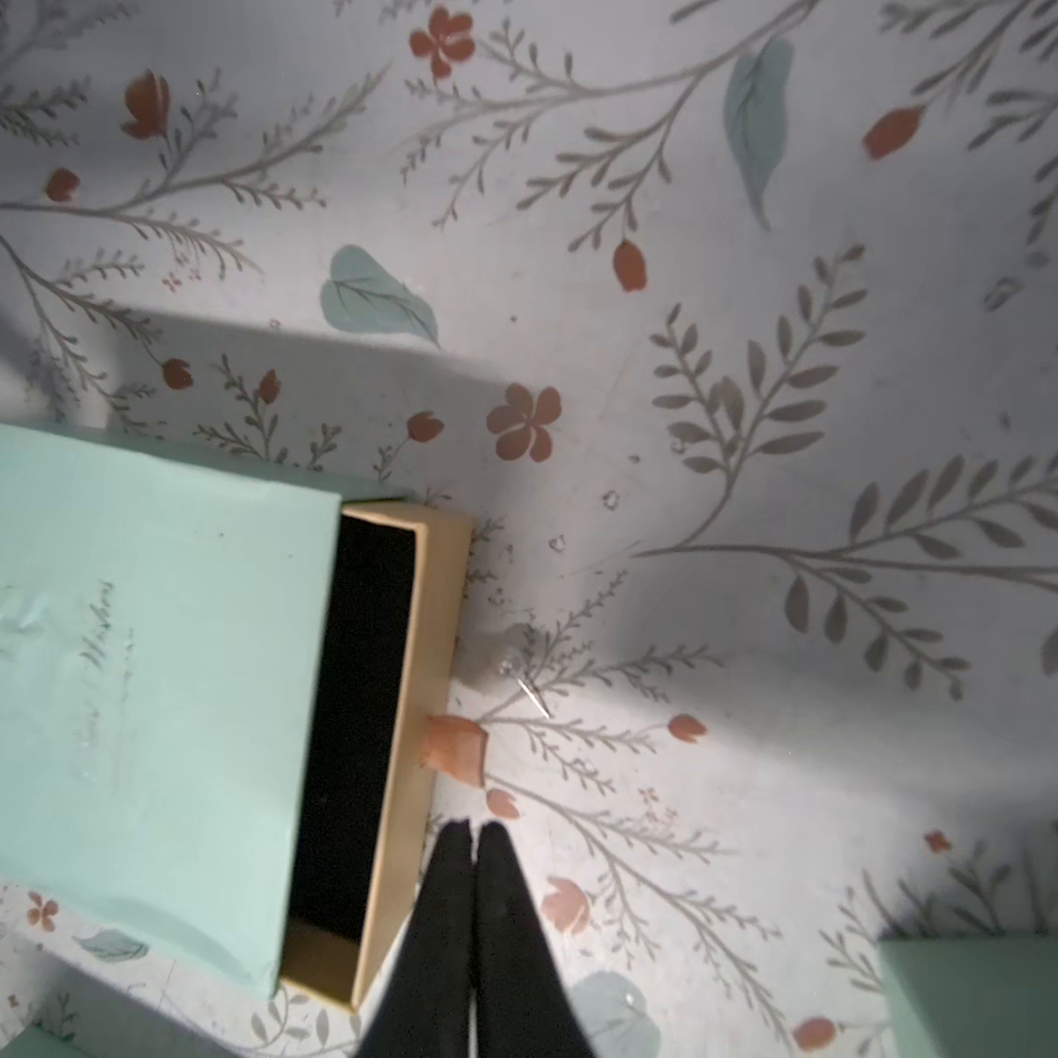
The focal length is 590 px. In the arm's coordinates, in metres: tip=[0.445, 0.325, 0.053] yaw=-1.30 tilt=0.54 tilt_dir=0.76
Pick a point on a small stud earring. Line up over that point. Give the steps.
Small stud earring: at (524, 681)
Spot straight below the gripper: (530, 761)
Error right in the picture ~ -0.001 m
Error up in the picture ~ 0.018 m
Picture right, in the arm's axes = (cos(yaw), sin(yaw)) = (cos(-1.30), sin(-1.30)) = (0.267, -0.964)
Picture up, in the arm's axes = (-sin(yaw), cos(yaw)) = (0.964, 0.267)
Move = error right * picture right + error up * picture up = -0.001 * (0.267, -0.964) + 0.018 * (0.964, 0.267) = (0.017, 0.006) m
Target = tip + move = (0.445, 0.325) + (0.017, 0.006) = (0.462, 0.331) m
Distance to move = sqrt(0.017**2 + 0.006**2) = 0.018 m
Lined up before the move (within 0.02 m)? 0.018 < 0.02, so yes
